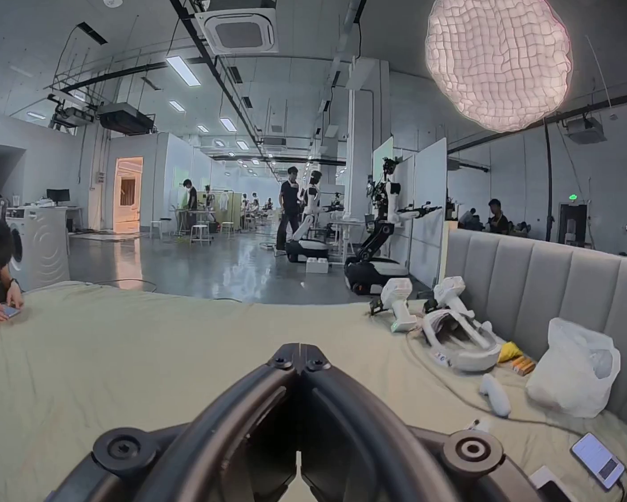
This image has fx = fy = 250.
**What distance separates the spot at x=437, y=132 from the camera? Measure in m.**
6.34

**Give the 3D distance separating the spot at x=371, y=223 and the spot at x=437, y=132. Measure in m.**
5.58

**How far is the spot at x=356, y=278 located from the spot at x=82, y=240? Measure in m.**
6.17

**Say which is more distant from the camera: the spot at x=254, y=365 or the spot at x=267, y=169.**
spot at x=267, y=169

